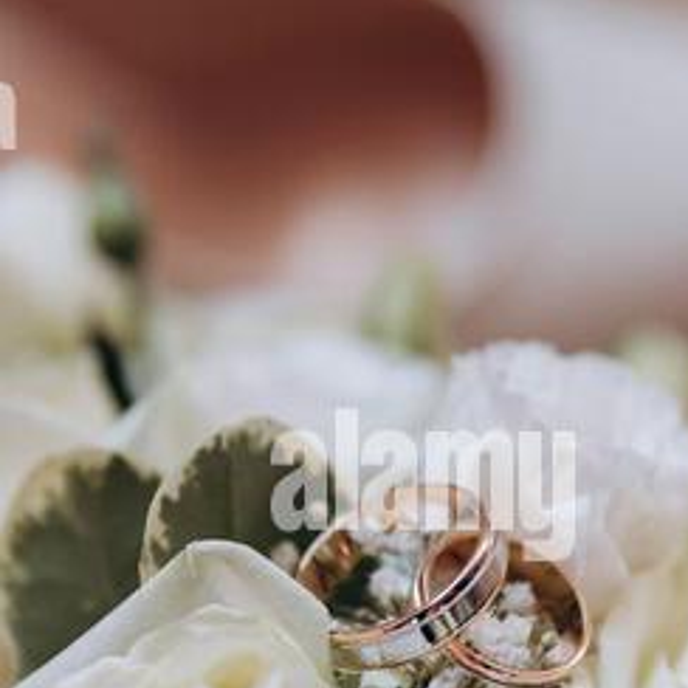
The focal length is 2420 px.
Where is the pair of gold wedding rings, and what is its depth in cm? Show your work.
Location: (446, 587)
Endpoints: (311, 545), (590, 635)
Size in the image = sqrt((590 - 311)**2 + (635 - 545)**2) = 293 px
Actual size ~ 3.2 cm
Depth = focal length * actual size / size in the image = 2420 * 3.2 / 293 = 26.4 cm
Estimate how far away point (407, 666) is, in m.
0.253
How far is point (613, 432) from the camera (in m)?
0.267
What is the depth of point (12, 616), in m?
0.261
